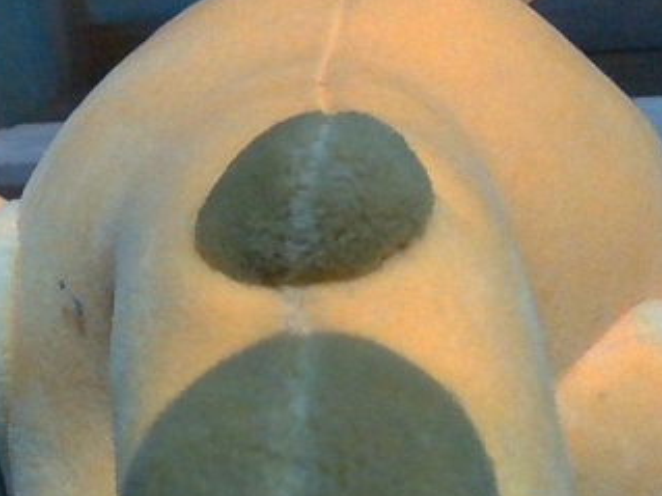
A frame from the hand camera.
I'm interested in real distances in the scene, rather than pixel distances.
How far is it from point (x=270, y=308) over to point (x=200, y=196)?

~17 millimeters

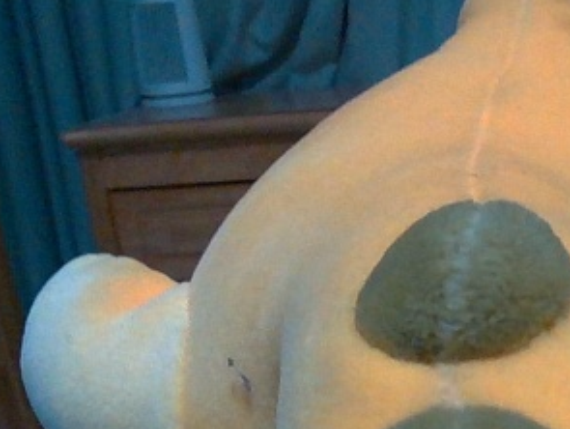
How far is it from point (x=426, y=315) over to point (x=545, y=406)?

~13 millimeters

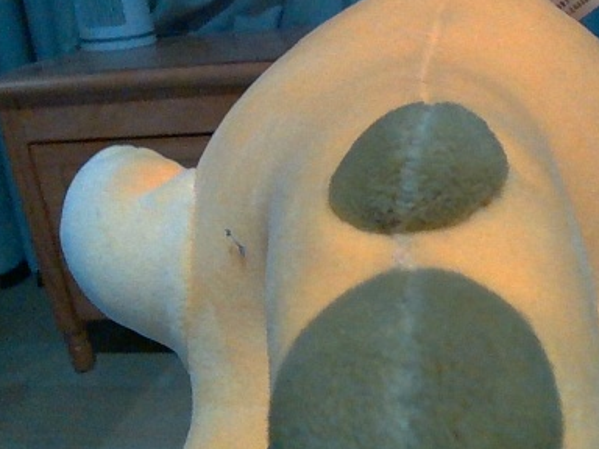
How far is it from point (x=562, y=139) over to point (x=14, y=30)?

~1269 millimeters

